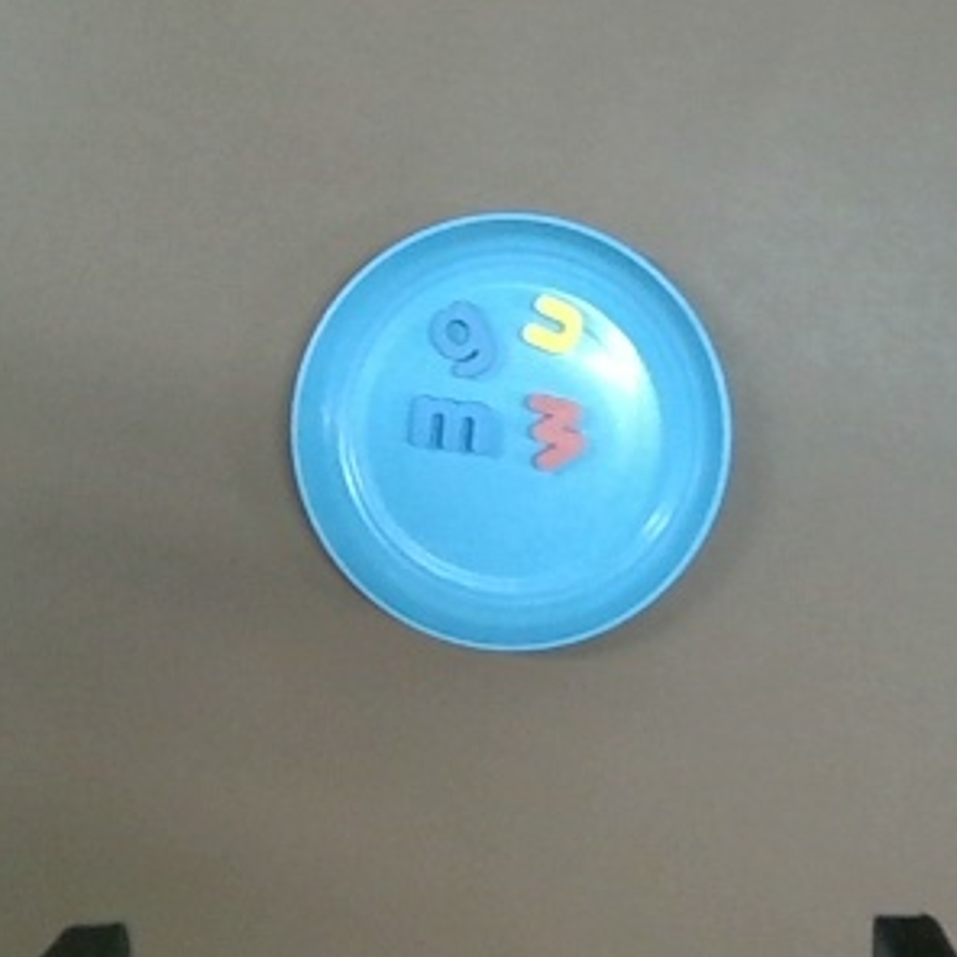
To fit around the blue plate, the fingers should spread 19.8 cm.
